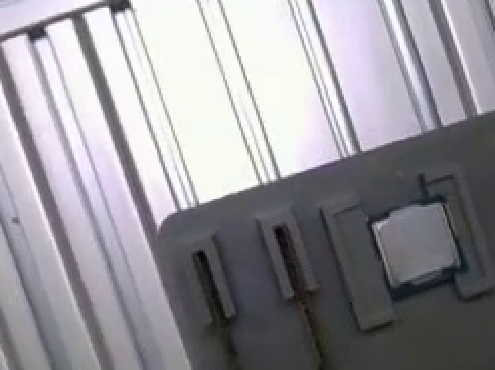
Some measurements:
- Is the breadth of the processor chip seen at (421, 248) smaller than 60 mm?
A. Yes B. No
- A
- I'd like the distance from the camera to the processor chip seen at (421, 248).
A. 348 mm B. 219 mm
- A
